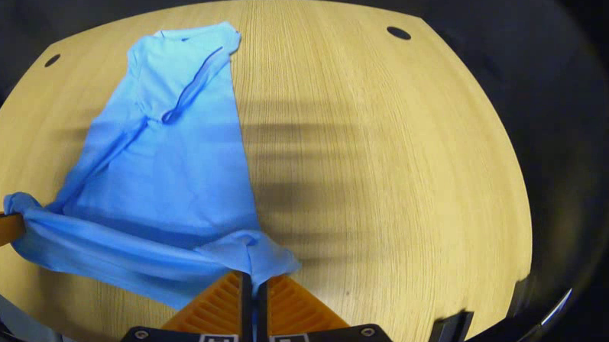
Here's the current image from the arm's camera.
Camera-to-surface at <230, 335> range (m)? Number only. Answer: 0.067
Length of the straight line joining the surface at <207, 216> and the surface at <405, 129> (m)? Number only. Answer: 0.246
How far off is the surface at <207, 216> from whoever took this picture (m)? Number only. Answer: 0.196
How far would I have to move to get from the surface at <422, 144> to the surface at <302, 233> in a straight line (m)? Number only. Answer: 0.185
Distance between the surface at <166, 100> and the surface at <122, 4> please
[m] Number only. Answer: 0.471
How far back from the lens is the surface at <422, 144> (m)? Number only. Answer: 0.273
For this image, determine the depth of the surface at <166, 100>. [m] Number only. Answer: 0.231
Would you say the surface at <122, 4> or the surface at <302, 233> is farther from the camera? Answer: surface at <122, 4>
